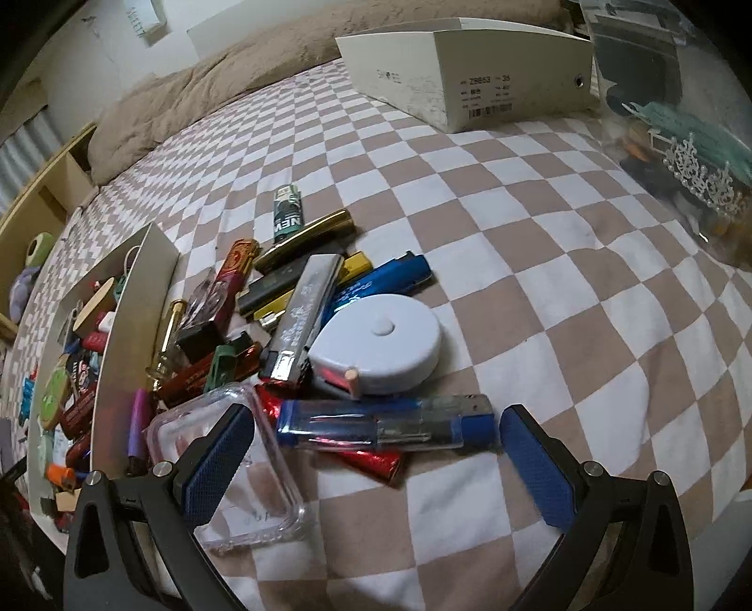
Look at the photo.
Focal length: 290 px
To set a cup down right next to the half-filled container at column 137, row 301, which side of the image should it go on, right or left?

left

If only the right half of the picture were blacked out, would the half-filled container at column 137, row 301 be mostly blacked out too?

no

